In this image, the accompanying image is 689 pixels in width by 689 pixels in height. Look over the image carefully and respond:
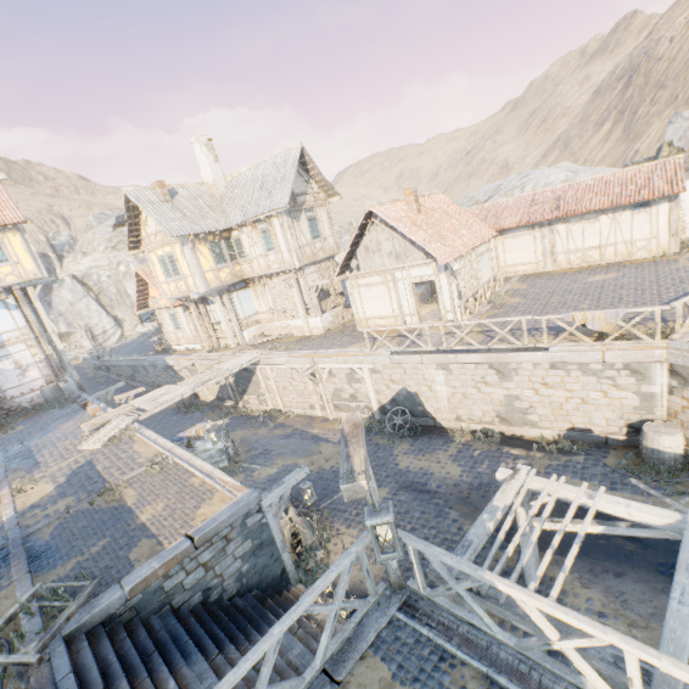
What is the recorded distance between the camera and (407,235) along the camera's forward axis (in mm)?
16681

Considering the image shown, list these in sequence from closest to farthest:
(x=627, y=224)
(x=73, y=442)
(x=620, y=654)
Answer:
(x=620, y=654)
(x=73, y=442)
(x=627, y=224)

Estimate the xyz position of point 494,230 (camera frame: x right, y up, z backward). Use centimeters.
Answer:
(900, 675, -2325)

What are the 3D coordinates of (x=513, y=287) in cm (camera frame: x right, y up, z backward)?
(944, 313, -2160)

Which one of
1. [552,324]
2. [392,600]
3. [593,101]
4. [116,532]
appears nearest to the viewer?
[392,600]

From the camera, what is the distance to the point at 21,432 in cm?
1938

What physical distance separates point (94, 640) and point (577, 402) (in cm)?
1381

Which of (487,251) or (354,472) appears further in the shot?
(487,251)

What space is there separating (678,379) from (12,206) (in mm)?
31419

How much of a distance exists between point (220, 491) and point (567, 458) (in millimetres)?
10633

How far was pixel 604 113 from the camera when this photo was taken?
62.0m

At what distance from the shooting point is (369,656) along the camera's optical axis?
496cm

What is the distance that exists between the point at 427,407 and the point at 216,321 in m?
15.5

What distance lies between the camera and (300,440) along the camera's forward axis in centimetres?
1818

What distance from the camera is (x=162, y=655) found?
6807mm

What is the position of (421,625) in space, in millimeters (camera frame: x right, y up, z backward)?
(1065, -3843, -5146)

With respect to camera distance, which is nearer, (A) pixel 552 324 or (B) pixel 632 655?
(B) pixel 632 655

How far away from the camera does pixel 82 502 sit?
11.0 meters

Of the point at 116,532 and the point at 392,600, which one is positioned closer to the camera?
the point at 392,600

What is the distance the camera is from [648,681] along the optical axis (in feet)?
13.6

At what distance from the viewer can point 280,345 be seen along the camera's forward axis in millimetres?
22856

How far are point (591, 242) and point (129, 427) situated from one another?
2468 centimetres

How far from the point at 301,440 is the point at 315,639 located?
10.4 metres
